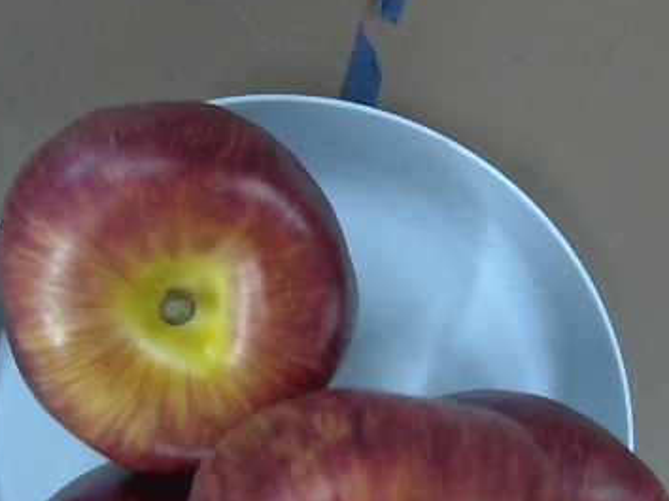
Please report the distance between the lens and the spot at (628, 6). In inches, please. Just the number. 9.7
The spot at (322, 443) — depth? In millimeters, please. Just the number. 119
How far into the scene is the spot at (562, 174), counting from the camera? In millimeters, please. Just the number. 245
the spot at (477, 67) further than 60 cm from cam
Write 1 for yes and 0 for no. 0
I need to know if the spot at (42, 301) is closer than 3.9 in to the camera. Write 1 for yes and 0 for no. 0
